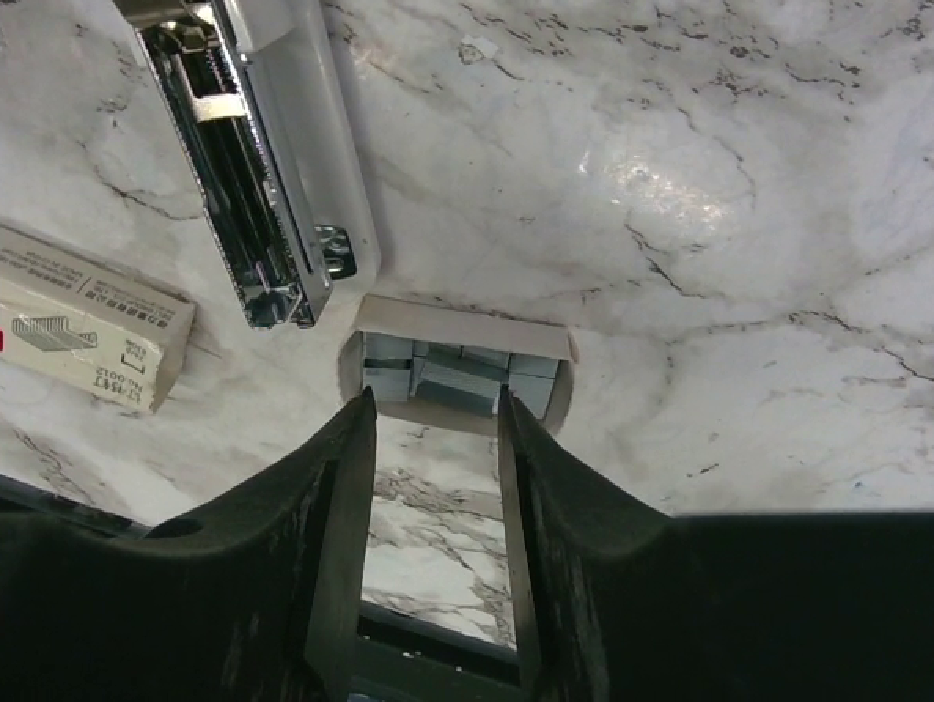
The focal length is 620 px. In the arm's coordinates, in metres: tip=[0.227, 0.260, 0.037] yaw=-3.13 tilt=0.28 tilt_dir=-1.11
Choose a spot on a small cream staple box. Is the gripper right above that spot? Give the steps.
Small cream staple box: pixel (65, 317)
Where the gripper would land: (444, 374)
Offset right in the picture ~ -0.097 m
Offset up in the picture ~ 0.014 m
Picture right, in the arm's axes = (cos(yaw), sin(yaw)) = (cos(-3.13), sin(-3.13)) = (-1.000, -0.012)
Picture up, in the arm's axes = (-sin(yaw), cos(yaw)) = (0.012, -1.000)
Move = offset right * picture right + offset up * picture up = -0.097 * (-1.000, -0.012) + 0.014 * (0.012, -1.000) = (0.097, -0.013) m
New position = tip + move = (0.227, 0.260) + (0.097, -0.013) = (0.324, 0.247) m
Length of the move = sqrt(0.097**2 + (-0.013)**2) = 0.098 m
Lined up (within 0.02 m)? 0.098 >= 0.02, so no
